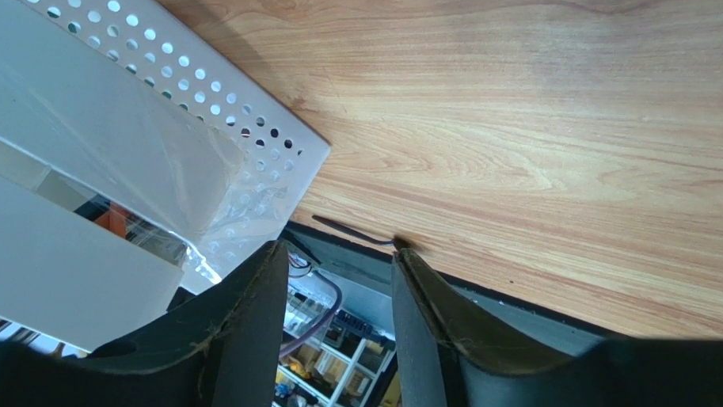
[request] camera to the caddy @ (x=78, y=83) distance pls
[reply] Estimated at 7.2 in.
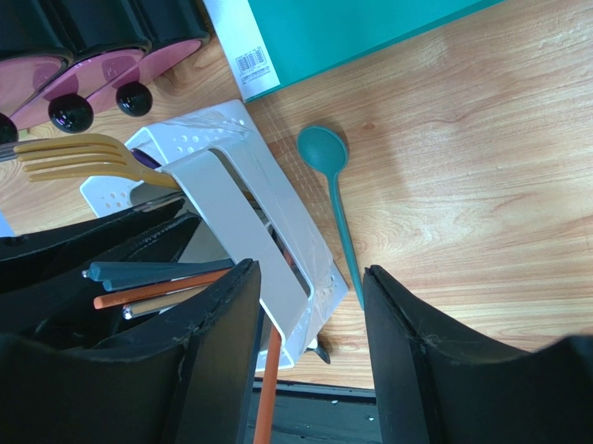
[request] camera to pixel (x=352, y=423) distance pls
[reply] Estimated at 17.7 in.
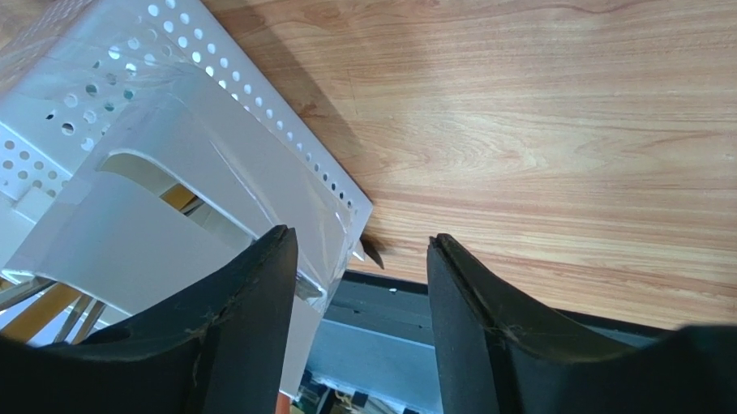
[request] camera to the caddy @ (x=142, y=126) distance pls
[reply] Estimated at 7.8 in.
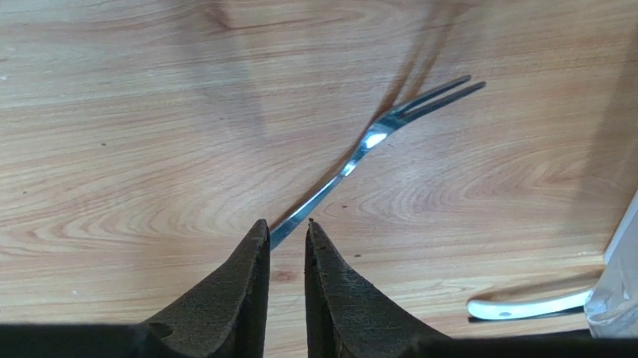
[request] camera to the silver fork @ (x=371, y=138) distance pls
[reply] Estimated at 6.8 in.
